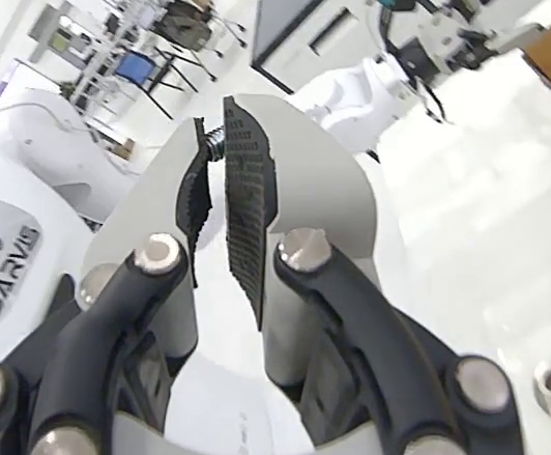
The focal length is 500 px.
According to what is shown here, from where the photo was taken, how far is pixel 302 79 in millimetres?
1051

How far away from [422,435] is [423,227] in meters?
0.695

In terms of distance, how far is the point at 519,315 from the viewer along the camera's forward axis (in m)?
0.568

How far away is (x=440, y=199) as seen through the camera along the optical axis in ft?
2.406

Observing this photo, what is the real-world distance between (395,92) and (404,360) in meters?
0.557

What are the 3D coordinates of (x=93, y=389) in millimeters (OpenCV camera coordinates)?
(-25, 21, 69)

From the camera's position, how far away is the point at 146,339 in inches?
3.25

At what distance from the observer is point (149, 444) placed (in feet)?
0.215

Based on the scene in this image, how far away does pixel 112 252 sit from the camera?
0.300 feet

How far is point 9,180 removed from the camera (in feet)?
1.251

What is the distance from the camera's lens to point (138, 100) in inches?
184.62

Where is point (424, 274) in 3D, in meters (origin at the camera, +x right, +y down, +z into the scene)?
(0.192, 0.065, 0.699)

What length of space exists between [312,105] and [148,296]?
554mm

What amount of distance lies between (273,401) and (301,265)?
0.516m

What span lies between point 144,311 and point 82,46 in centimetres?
579.0

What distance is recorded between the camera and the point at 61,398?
6.8 cm

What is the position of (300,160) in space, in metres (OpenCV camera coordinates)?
(0.004, -0.013, 0.102)
